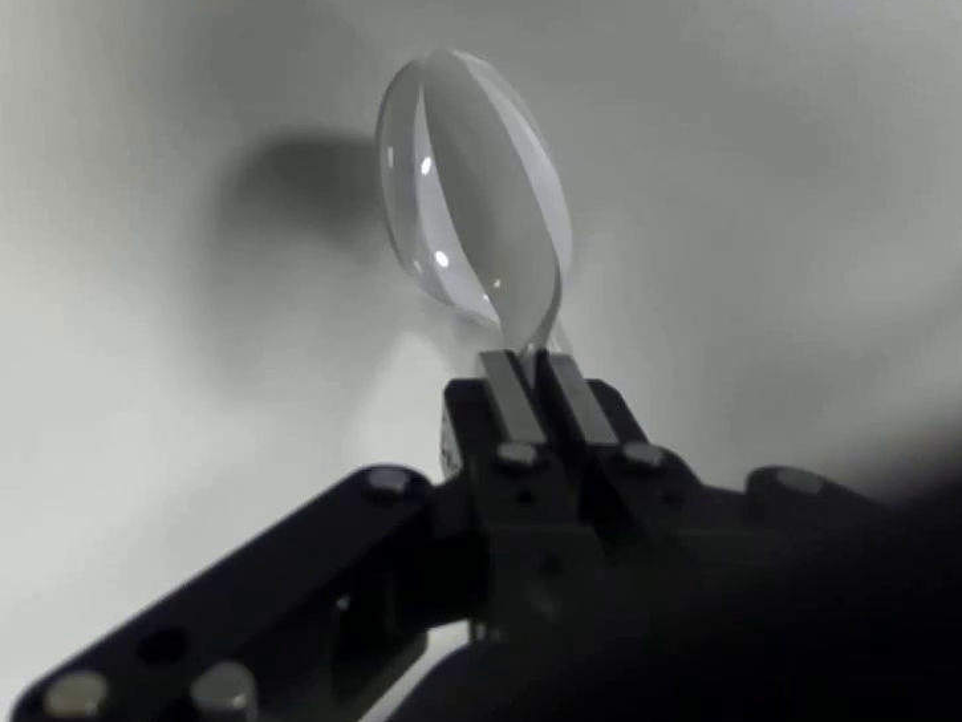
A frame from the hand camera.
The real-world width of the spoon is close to 34 mm.
